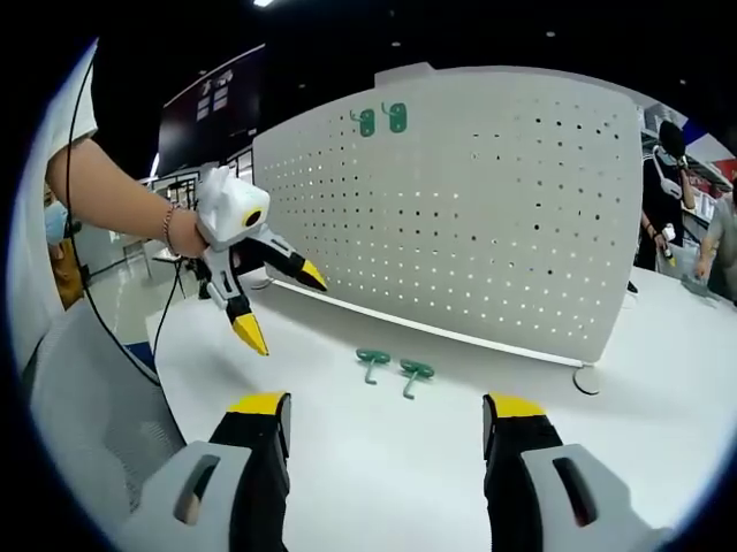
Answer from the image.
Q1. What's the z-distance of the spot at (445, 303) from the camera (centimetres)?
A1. 34.1

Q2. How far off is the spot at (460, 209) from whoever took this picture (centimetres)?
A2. 28.4

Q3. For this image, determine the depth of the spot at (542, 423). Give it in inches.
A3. 2.6

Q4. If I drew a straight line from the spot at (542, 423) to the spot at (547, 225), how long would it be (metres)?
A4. 0.241

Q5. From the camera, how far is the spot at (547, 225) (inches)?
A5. 9.0

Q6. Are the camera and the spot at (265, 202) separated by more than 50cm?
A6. no

